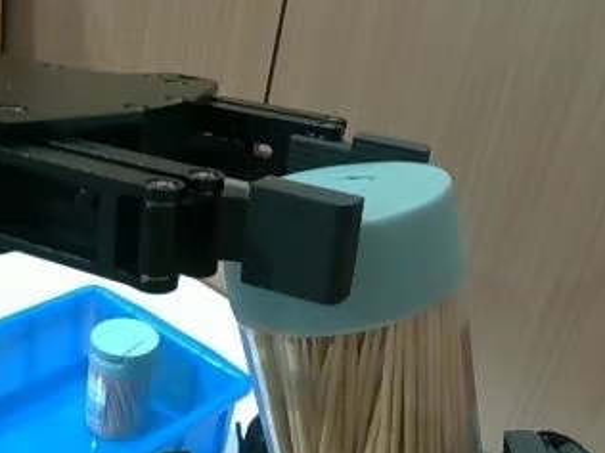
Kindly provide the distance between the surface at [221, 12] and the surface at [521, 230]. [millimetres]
roughly 347 mm
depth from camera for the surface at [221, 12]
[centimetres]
roughly 71.4 cm
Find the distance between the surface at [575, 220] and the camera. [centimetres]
roughly 55.6 cm
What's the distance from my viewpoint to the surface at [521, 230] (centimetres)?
roughly 58.3 cm
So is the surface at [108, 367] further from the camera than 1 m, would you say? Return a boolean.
false
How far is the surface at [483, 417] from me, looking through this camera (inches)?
roughly 25.2 in
